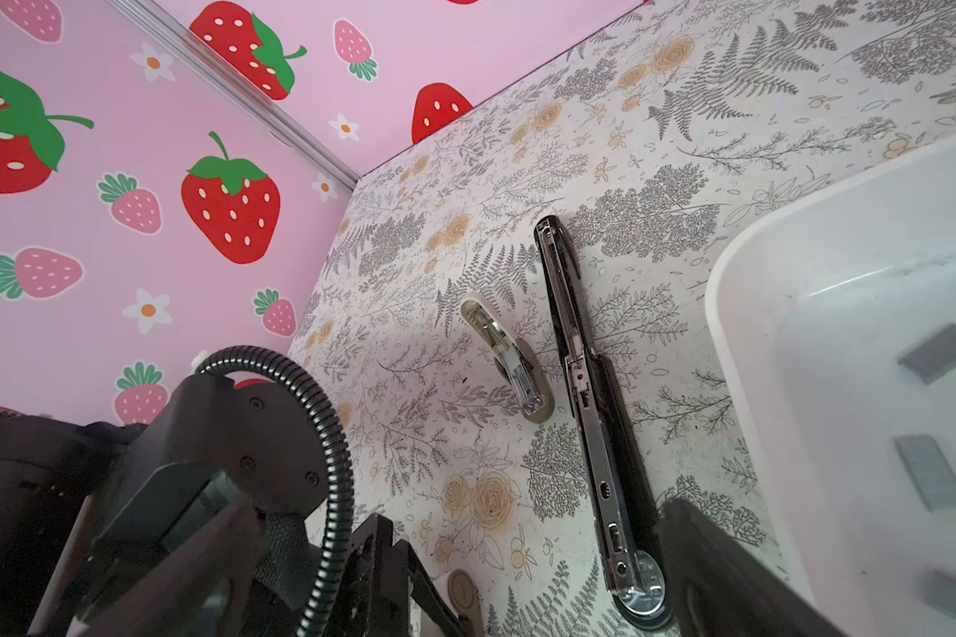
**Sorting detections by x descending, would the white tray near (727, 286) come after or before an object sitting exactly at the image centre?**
Before.

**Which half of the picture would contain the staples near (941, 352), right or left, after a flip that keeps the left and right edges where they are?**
Right.

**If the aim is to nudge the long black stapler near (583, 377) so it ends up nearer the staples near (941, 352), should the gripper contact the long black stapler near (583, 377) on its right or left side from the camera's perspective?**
Left.

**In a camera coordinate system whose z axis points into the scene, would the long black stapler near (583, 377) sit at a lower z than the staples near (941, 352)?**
No.

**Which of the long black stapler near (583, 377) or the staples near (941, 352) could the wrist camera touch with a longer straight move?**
The long black stapler.

